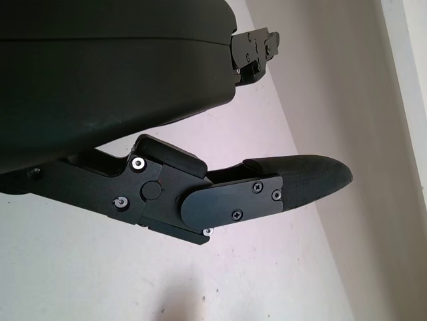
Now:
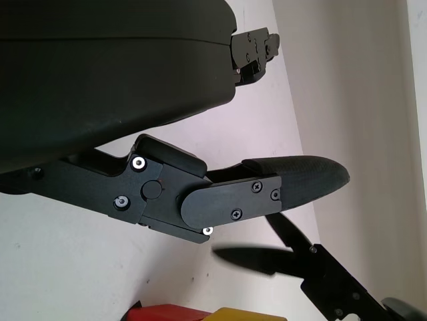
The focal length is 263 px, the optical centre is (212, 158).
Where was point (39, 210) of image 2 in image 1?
[56, 273]
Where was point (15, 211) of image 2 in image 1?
[34, 281]
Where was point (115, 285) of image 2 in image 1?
out of view
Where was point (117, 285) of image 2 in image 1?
out of view
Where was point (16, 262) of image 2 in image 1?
out of view
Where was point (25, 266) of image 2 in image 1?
out of view
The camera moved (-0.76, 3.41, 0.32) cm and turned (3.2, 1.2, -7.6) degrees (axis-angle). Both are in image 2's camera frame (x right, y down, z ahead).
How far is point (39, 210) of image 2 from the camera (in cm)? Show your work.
Same point in image 1: (56, 273)
Lens distortion: small
Corrected for the turn = (56, 273) rotated by (-3.2, -1.2, 7.6) degrees = (29, 269)
Disparity in y = 269 - 210 = 59 px
Pixels from centre = 269 - 158 = 111 px
Depth = (focal length × move down - pixels from centre × move ahead) / disparity = (263 × 3.41 - 111 × 0.32) / 59 = (896.83 - 35.52) / 59 = 861.31 / 59 = 14.6 cm
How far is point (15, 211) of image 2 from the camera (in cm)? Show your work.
Same point in image 1: (34, 281)
Lens distortion: small
Corrected for the turn = (34, 281) rotated by (-3.2, -1.2, 7.6) degrees = (5, 275)
Disparity in y = 275 - 211 = 64 px
Pixels from centre = 275 - 158 = 117 px
Depth = (focal length × move down - pixels from centre × move ahead) / disparity = (263 × 3.41 - 117 × 0.32) / 64 = (896.83 - 37.44) / 64 = 859.39 / 64 = 13.4 cm
